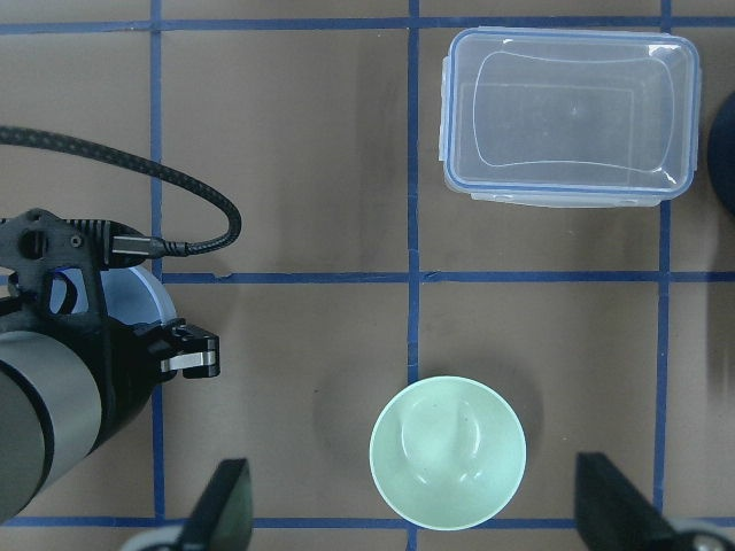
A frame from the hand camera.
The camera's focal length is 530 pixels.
**Question:** Is the green bowl at pixel (448, 441) on the gripper's right or left side?
**Answer:** Going by the photo, right.

**Question:** how much further forward from fingertips to the green bowl at pixel (448, 441)
(Unit: inches) Round it.
**Answer:** 13 inches from the fingertips.

